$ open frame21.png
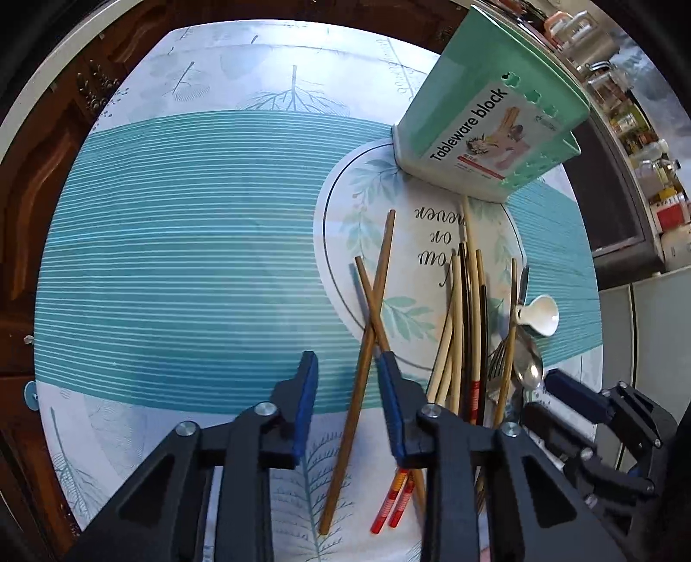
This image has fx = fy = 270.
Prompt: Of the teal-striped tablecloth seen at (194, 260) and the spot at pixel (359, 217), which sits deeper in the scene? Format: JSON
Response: {"estimate": "spot at pixel (359, 217)"}

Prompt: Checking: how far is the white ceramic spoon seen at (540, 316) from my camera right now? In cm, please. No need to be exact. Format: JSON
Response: {"estimate_cm": 20}

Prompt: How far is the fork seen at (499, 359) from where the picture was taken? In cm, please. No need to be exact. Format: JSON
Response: {"estimate_cm": 18}

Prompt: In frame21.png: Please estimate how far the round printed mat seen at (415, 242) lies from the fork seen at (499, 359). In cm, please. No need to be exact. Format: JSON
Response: {"estimate_cm": 12}

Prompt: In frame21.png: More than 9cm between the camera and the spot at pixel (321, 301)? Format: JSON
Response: {"estimate": true}

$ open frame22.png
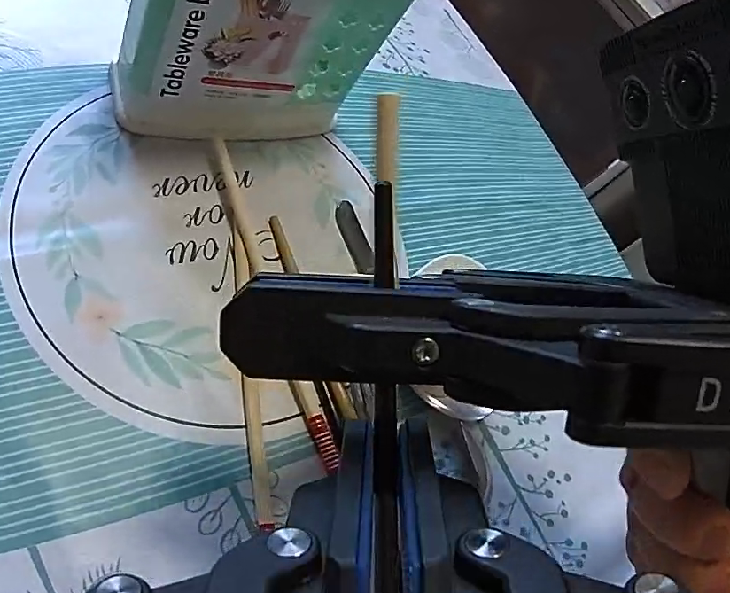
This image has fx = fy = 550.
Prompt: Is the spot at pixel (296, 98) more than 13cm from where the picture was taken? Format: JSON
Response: {"estimate": true}

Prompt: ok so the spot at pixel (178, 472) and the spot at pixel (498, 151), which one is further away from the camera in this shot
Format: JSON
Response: {"estimate": "spot at pixel (498, 151)"}

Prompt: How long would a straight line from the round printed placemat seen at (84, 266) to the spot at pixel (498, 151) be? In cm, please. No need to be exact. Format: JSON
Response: {"estimate_cm": 31}

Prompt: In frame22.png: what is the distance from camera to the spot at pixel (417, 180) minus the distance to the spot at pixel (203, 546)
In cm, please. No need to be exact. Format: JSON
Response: {"estimate_cm": 15}

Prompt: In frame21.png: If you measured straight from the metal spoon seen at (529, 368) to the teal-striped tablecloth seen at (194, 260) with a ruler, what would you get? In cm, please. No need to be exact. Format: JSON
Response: {"estimate_cm": 28}

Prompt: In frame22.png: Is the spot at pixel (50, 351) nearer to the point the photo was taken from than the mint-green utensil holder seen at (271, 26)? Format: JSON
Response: {"estimate": true}

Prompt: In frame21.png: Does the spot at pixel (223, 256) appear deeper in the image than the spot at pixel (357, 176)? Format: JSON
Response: {"estimate": false}

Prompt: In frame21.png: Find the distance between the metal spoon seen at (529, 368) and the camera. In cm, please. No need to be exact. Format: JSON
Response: {"estimate_cm": 19}

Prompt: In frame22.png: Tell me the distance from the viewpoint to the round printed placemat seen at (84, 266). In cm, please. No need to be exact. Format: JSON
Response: {"estimate_cm": 21}

